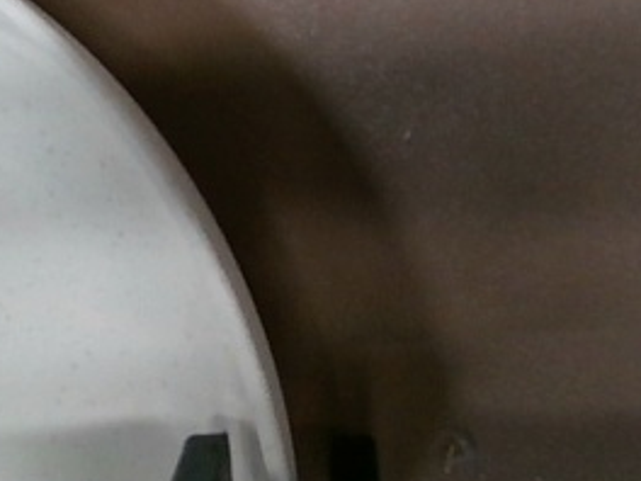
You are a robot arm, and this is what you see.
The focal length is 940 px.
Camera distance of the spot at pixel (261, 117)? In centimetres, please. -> 15.5
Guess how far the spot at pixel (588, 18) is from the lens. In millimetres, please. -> 128
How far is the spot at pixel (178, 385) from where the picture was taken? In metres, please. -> 0.168
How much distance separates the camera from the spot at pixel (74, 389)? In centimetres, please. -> 17.9
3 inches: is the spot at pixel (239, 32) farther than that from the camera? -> yep
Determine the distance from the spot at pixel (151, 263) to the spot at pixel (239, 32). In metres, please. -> 0.042
